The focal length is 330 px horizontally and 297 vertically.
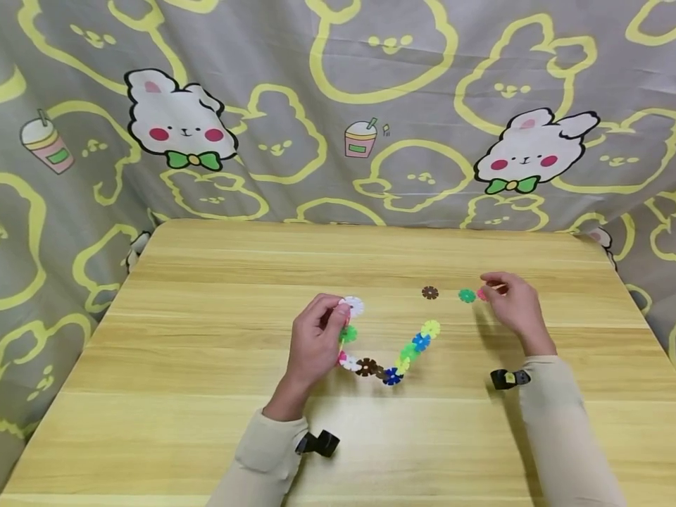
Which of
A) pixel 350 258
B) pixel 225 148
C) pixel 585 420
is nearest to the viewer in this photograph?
pixel 585 420

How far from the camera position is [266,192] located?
69.9cm

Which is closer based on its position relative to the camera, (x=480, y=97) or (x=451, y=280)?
(x=480, y=97)

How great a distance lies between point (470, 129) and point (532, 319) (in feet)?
1.18

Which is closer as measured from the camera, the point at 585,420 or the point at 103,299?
the point at 585,420

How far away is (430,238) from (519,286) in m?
0.28

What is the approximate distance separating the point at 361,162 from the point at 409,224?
21.0 cm

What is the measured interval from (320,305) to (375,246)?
1.062 feet

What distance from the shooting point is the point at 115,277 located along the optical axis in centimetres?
64.6

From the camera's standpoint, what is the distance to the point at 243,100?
50.8 cm

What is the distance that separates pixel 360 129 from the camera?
0.55 m

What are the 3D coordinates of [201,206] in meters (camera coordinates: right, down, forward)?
(-0.294, -0.112, 0.743)

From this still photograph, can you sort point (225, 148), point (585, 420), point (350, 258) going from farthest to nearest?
point (350, 258) → point (225, 148) → point (585, 420)

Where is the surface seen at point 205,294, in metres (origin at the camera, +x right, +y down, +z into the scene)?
(-0.248, 0.085, 0.645)

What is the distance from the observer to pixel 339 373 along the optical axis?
1.740ft

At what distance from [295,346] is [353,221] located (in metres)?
0.41

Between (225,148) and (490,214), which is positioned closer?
(225,148)

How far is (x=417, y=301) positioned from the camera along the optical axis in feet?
2.02

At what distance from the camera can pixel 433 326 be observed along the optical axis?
45.8 centimetres

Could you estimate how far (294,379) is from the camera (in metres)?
0.39

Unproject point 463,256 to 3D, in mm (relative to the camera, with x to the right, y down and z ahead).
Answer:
(272, 7, 686)

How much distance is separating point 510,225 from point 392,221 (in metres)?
0.27

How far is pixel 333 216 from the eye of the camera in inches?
29.30
